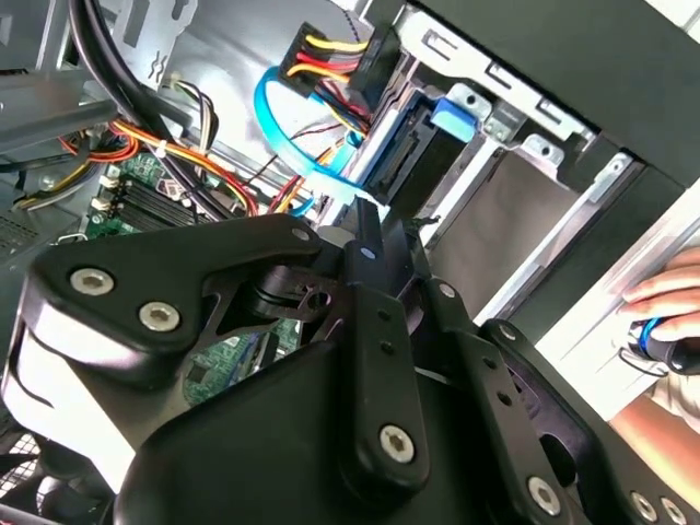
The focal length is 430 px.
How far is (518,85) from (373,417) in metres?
0.127

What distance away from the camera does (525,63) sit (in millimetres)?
139

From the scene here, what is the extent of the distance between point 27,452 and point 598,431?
39.5 cm

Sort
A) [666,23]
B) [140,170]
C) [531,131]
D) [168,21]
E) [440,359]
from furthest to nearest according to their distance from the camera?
[140,170] → [168,21] → [531,131] → [666,23] → [440,359]

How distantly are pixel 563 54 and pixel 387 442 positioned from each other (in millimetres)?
134

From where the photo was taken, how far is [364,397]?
6.9 centimetres

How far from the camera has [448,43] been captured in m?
0.141

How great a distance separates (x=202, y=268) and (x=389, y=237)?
0.080 meters

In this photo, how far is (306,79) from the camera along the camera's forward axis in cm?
16.8

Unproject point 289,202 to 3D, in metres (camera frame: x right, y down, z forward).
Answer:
(-0.037, -0.036, 0.271)

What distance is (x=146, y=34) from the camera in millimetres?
242

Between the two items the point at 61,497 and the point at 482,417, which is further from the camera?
the point at 61,497

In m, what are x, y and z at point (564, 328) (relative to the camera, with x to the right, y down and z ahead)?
(0.196, 0.062, 0.390)

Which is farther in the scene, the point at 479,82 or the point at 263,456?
the point at 479,82

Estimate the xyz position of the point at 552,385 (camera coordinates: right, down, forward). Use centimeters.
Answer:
(4.9, 3.0, 10.2)

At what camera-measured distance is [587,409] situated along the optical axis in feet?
0.319

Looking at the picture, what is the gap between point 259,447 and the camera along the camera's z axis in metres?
0.062

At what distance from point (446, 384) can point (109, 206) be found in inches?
12.27

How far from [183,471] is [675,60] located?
0.175 m

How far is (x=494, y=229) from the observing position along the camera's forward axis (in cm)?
26.6

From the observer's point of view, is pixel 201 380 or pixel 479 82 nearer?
pixel 479 82

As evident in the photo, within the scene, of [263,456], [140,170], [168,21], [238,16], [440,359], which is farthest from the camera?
[140,170]

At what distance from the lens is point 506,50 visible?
5.41 inches
